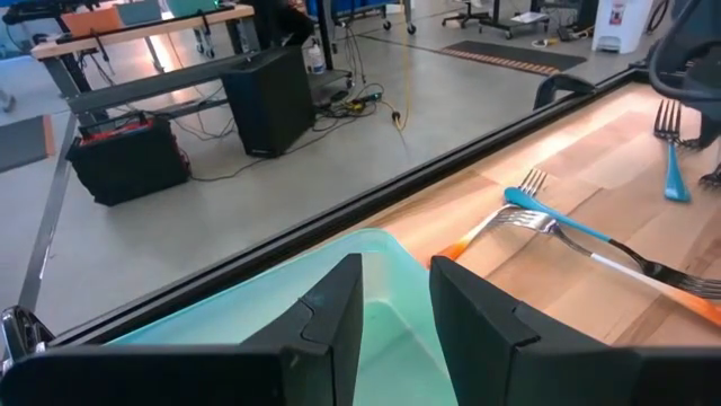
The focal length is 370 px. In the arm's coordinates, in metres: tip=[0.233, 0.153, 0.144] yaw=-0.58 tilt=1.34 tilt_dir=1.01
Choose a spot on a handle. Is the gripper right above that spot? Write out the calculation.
Handle: pixel (516, 197)
Spot straight below the gripper: below the picture
Offset right in the picture ≈ 0.136 m
Offset up in the picture ≈ 0.238 m
Picture right, in the arm's axes = (cos(yaw), sin(yaw)) = (cos(-0.58), sin(-0.58)) = (0.836, -0.548)
Picture up, in the arm's axes = (-sin(yaw), cos(yaw)) = (0.548, 0.836)
Move = offset right × picture right + offset up × picture up = 0.136 × (0.836, -0.548) + 0.238 × (0.548, 0.836) = (0.244, 0.124) m
Goal = tip + move = (0.233, 0.153) + (0.244, 0.124) = (0.477, 0.277) m
Distance to move = √(0.244² + 0.124²) = 0.274 m
Lined up (within 0.02 m)? 0.274 ≥ 0.02, so no
